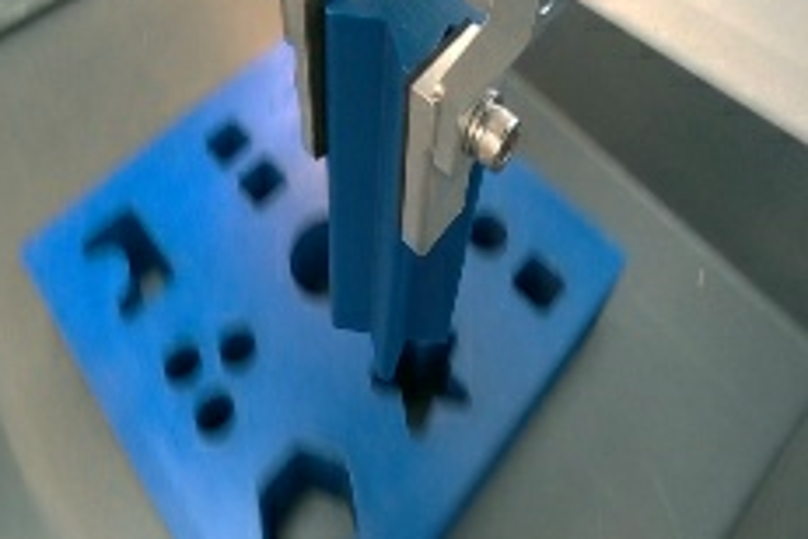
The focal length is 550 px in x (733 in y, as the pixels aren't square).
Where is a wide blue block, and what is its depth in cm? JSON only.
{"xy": [229, 383], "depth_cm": 25.6}
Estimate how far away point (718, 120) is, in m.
0.31
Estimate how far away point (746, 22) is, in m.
0.06
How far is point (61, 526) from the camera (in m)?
0.28
